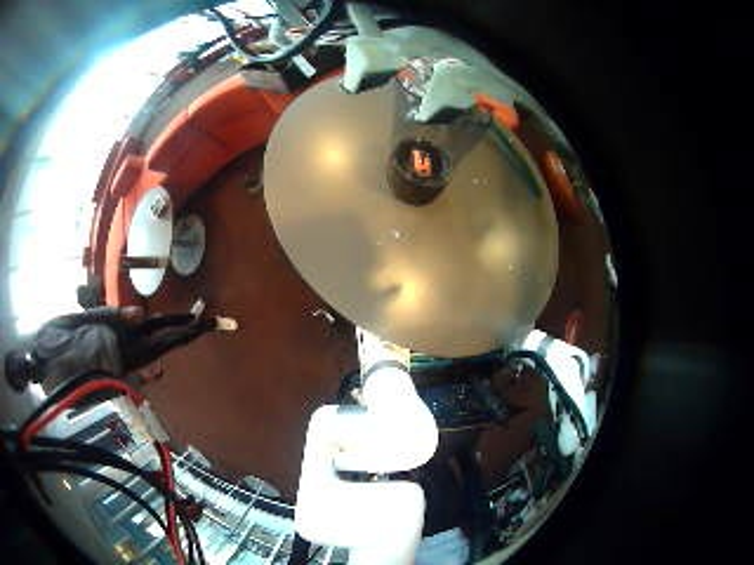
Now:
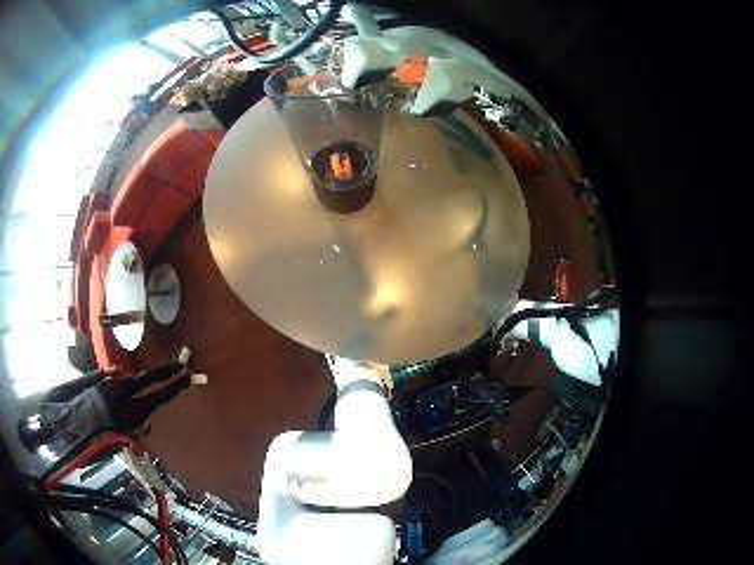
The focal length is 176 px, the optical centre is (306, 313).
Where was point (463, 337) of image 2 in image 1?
[481, 343]
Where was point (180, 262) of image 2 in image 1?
[207, 217]
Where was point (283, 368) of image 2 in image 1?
[293, 339]
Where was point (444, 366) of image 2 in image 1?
[455, 368]
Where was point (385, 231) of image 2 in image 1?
[438, 230]
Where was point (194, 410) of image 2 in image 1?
[194, 365]
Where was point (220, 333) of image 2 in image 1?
[237, 293]
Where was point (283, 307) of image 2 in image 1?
[328, 276]
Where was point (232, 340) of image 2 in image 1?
[247, 302]
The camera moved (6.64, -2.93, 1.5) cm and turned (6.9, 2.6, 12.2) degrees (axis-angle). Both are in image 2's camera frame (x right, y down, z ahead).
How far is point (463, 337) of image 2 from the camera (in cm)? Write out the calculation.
In image 1: (481, 343)
Lens distortion: too large to triangulate
Estimated depth: about 29.4 cm
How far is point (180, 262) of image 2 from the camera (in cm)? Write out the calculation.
In image 1: (207, 217)
Lens distortion: too large to triangulate
Estimated depth: about 139.2 cm
